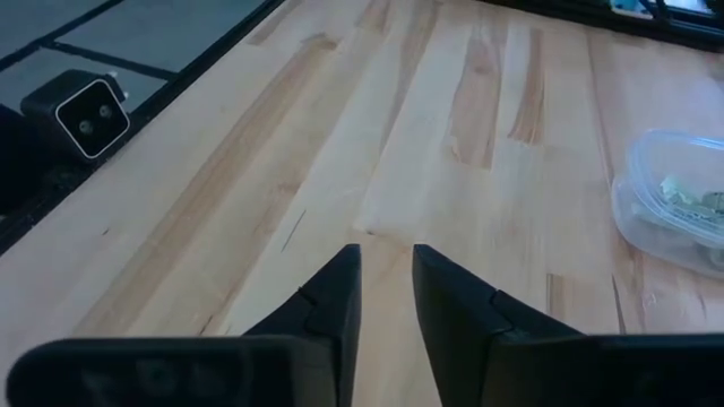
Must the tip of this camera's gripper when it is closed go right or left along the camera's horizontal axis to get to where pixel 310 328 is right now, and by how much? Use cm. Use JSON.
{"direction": "left", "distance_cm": 1.9}

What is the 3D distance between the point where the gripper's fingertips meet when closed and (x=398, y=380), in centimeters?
11.2

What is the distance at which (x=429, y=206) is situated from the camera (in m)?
0.267

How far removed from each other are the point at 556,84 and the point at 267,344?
43.5cm

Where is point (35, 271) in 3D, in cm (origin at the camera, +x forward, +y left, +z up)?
(21.1, 18.8, -4.1)

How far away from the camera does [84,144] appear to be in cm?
24.4

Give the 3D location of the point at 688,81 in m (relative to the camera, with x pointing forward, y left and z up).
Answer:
(0.413, -0.371, 0.135)

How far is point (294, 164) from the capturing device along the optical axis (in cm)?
28.2

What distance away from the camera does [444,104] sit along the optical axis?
0.347 meters

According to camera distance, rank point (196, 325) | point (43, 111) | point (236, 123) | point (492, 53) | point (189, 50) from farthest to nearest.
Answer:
point (492, 53)
point (189, 50)
point (236, 123)
point (43, 111)
point (196, 325)

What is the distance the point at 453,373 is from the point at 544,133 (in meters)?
0.309

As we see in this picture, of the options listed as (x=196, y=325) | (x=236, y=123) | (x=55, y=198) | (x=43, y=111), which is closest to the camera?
(x=196, y=325)

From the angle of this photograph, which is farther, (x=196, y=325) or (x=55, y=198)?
(x=55, y=198)

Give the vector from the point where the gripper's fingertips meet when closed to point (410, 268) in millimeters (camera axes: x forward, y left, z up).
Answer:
(125, -21, -24)

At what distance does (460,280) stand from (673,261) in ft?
0.848

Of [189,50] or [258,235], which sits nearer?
[258,235]

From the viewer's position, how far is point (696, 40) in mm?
461

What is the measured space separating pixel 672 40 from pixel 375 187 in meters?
0.475

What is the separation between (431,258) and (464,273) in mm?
12

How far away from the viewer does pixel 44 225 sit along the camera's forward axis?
0.757ft

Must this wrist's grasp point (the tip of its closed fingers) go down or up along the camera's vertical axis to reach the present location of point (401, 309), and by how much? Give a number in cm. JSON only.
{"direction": "down", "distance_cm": 4.4}

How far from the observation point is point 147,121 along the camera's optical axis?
0.976 feet

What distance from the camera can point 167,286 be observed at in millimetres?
213

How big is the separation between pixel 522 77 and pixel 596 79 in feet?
0.285

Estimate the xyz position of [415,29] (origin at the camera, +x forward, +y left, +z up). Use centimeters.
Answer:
(43.7, -6.6, 20.4)

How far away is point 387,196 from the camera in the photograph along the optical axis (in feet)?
0.886
